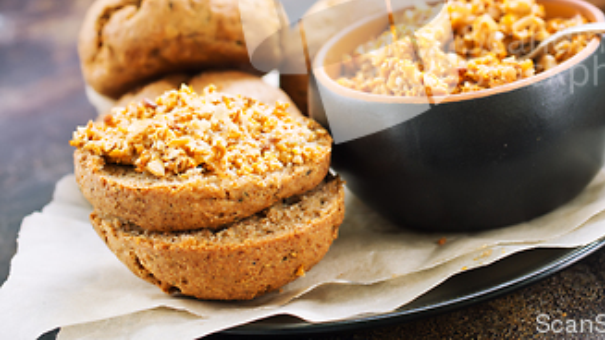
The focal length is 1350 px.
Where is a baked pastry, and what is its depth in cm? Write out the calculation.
Position in the image: (197, 159)
Opposite edges: (74, 169), (330, 150)
Size in pixels = √((330 − 74)² + (169 − 150)²) = 257 px
Actual size ≈ 8.3 cm
Distance from the camera = focal length × actual size ÷ size in pixels = 1350 × 8.3 ÷ 257 = 43.6 cm
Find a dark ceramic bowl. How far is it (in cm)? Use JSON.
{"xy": [481, 135], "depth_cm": 44.4}
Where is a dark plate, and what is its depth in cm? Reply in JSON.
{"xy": [526, 263], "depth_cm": 43.7}
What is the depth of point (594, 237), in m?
0.44
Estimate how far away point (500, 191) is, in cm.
45.1
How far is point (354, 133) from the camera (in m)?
0.46
